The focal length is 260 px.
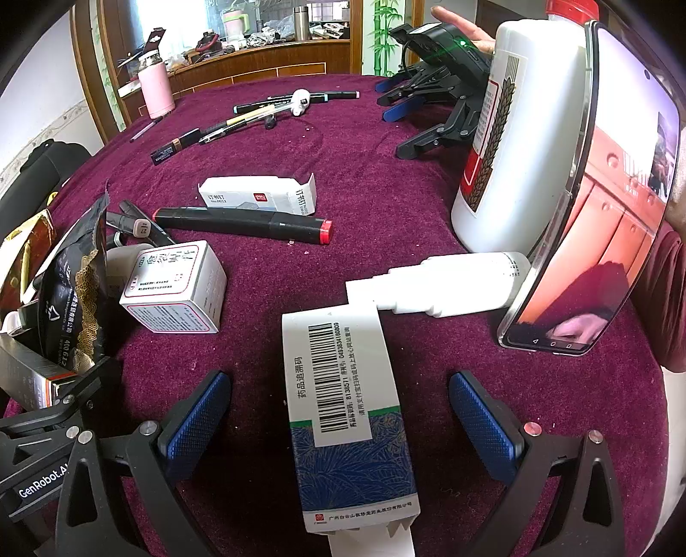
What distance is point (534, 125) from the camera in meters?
0.074

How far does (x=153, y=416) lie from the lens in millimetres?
100

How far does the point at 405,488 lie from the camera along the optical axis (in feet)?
0.198

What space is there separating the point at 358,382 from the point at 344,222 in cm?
11.8

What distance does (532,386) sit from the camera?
0.108 metres

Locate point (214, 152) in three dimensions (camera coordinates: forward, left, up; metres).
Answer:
(0.241, 0.141, 0.163)

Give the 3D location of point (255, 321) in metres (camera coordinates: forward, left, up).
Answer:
(0.131, 0.043, -0.013)

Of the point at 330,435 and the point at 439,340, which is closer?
the point at 330,435

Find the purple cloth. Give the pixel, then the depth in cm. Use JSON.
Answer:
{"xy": [386, 206], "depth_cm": 17.9}

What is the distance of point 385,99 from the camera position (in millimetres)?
309

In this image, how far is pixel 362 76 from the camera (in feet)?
1.449

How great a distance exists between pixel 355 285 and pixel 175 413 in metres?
0.093

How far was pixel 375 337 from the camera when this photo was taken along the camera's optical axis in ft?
0.288

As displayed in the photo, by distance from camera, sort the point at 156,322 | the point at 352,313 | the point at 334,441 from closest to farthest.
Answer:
the point at 334,441
the point at 352,313
the point at 156,322

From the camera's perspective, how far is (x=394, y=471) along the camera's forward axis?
0.208 ft

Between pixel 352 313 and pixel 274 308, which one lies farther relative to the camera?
pixel 274 308

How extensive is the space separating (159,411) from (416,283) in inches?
5.65

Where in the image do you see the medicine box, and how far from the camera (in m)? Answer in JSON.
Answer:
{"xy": [343, 411], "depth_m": 0.074}

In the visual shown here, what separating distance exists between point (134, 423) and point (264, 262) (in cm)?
12.3
